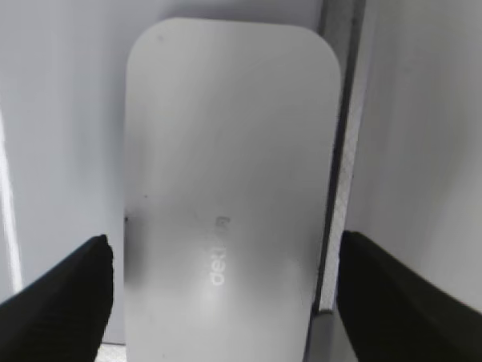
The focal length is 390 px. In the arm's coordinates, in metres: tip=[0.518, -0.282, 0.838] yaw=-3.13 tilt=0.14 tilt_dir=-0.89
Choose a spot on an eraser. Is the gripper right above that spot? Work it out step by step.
Eraser: pixel (230, 216)
Spot straight below the gripper: (225, 249)
Offset right in the picture ≈ 0.002 m
Offset up in the picture ≈ 0.011 m
Picture right, in the arm's axes = (cos(yaw), sin(yaw)) = (cos(-3.13), sin(-3.13)) = (-1.000, -0.012)
Picture up, in the arm's axes = (-sin(yaw), cos(yaw)) = (0.012, -1.000)
Move = offset right × picture right + offset up × picture up = 0.002 × (-1.000, -0.012) + 0.011 × (0.012, -1.000) = (-0.002, -0.011) m
New position = tip + move = (0.518, -0.282) + (-0.002, -0.011) = (0.516, -0.293) m
Length of the move = √((-0.002)² + (-0.011)²) = 0.011 m
Lined up (within 0.02 m)? 0.011 < 0.02, so yes
